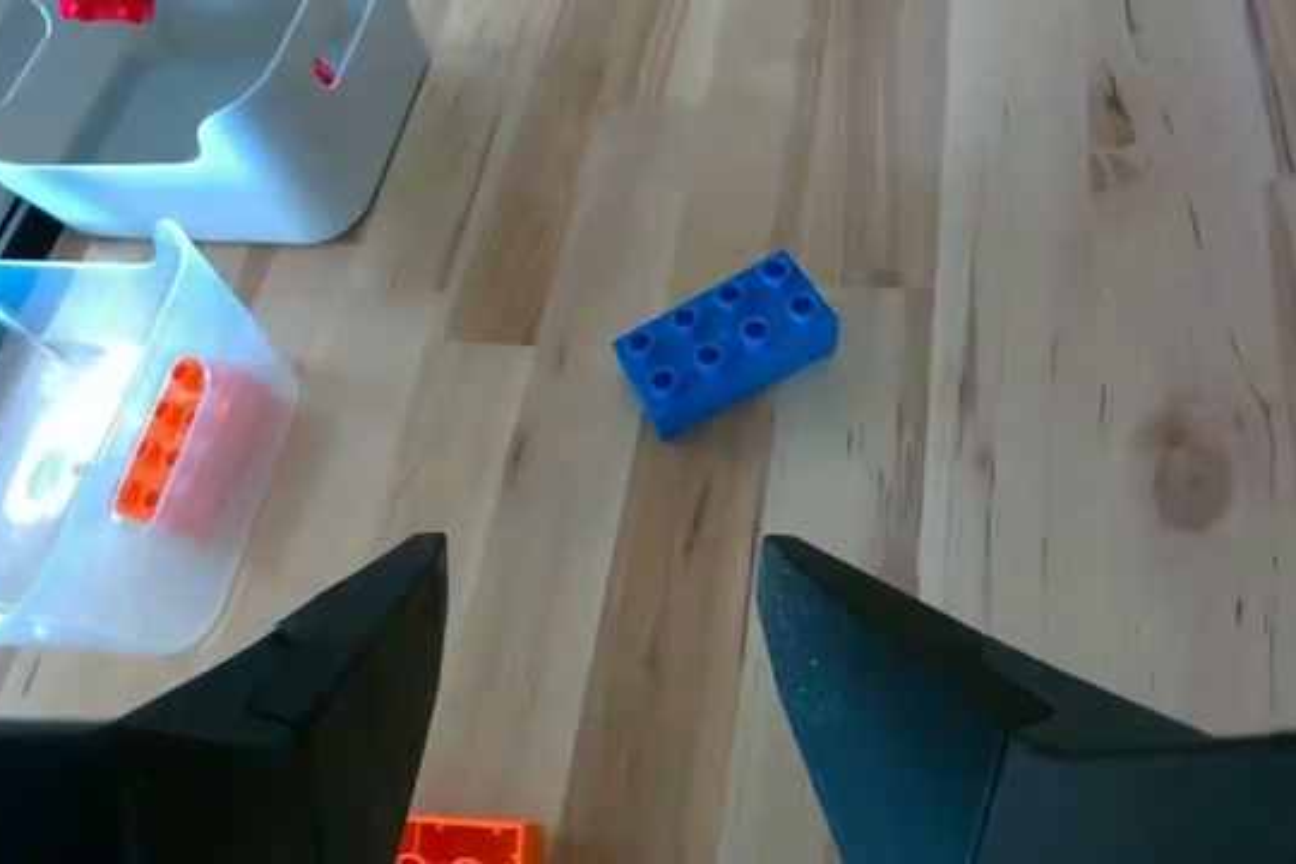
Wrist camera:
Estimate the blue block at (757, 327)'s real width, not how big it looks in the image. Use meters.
0.035m
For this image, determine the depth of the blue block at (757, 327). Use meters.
0.241m
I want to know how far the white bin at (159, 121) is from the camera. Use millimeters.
400mm
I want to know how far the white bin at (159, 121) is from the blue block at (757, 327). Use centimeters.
33.6cm
